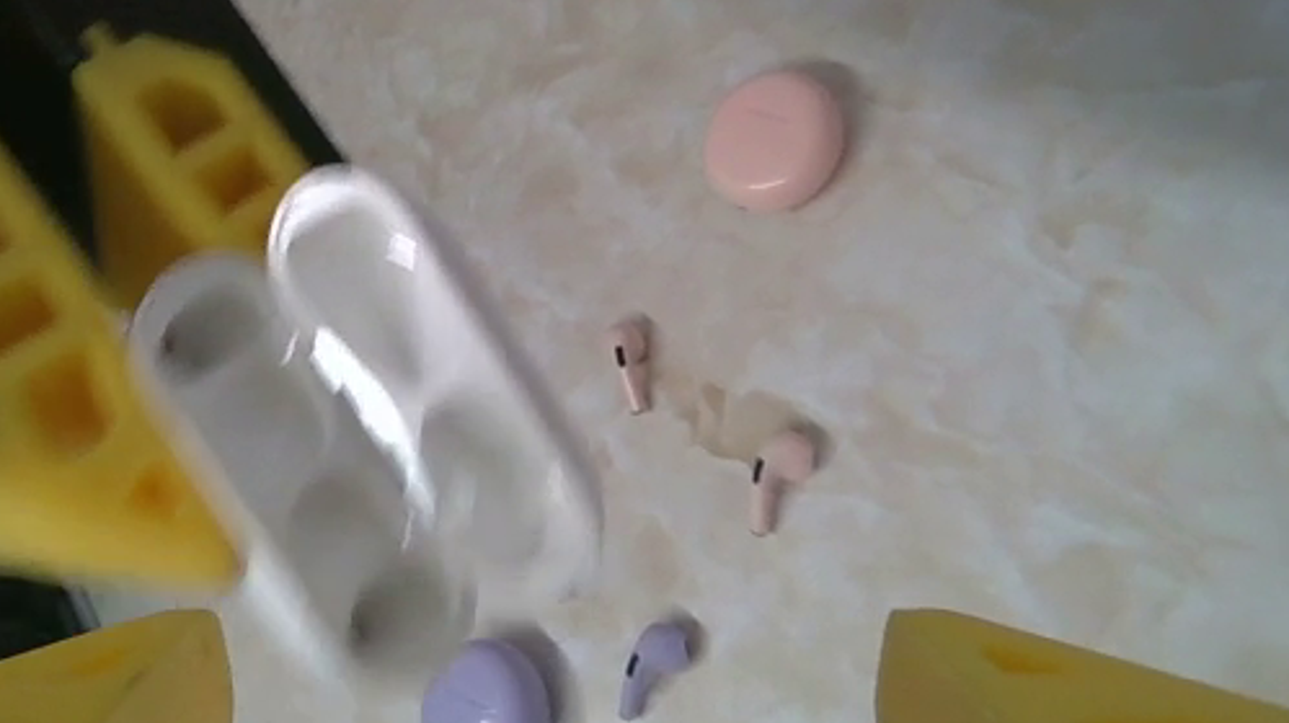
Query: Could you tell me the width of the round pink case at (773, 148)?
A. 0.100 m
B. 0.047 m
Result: B.
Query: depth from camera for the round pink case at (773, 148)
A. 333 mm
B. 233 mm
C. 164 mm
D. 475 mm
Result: A.
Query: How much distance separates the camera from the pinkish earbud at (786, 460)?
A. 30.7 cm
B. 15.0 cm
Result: A.
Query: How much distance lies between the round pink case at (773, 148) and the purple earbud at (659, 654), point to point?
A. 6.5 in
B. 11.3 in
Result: A.
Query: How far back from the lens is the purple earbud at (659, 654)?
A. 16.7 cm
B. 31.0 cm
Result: B.
